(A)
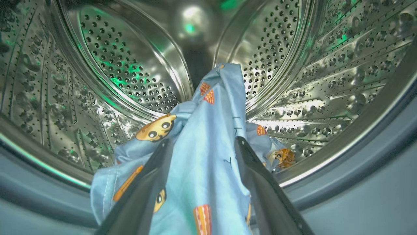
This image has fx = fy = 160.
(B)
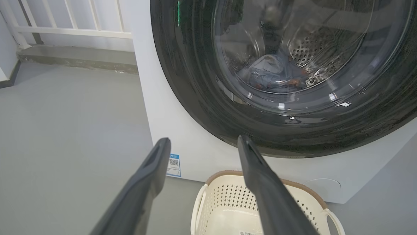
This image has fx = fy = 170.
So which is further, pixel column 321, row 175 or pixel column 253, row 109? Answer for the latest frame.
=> pixel column 321, row 175
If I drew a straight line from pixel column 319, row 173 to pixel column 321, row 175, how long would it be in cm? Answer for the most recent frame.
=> 1.0
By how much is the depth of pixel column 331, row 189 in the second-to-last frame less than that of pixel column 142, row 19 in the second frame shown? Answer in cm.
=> 14.7
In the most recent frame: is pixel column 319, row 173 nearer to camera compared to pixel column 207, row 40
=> No
